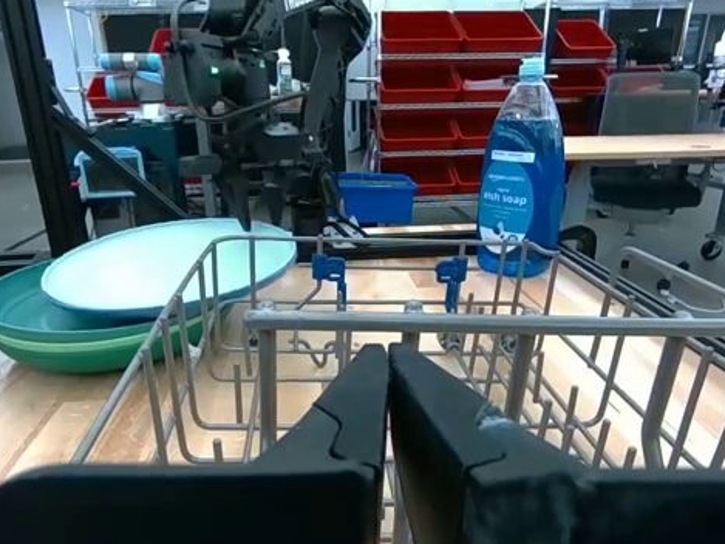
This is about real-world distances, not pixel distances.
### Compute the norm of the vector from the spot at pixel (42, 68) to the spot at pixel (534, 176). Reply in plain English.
Looks like 27.0 in.

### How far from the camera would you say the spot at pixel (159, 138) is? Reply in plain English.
I'd say 99.0 in.

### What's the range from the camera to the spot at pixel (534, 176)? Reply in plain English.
Somewhere near 25.9 in.

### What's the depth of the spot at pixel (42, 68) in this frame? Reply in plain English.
26.5 in, roughly.

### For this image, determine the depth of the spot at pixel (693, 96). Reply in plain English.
The depth is 104.6 in.

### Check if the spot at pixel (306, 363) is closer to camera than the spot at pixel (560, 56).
Yes.

